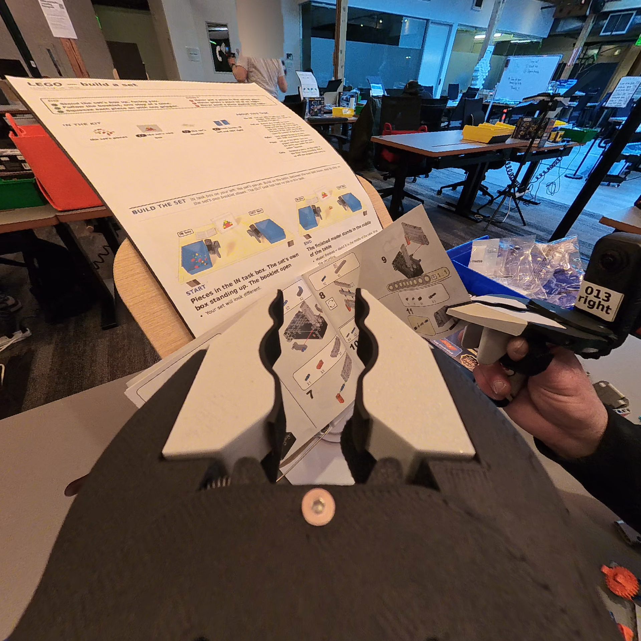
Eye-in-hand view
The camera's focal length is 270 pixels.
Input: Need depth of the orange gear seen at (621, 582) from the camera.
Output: around 28.7 centimeters
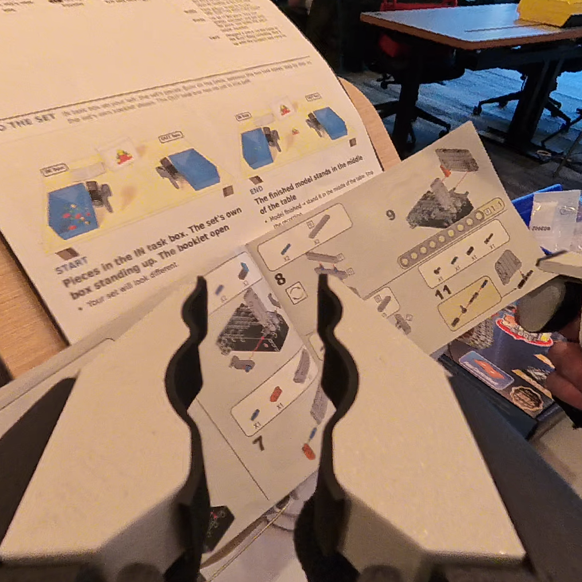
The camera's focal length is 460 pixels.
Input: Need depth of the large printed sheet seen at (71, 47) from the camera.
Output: around 27.8 centimeters
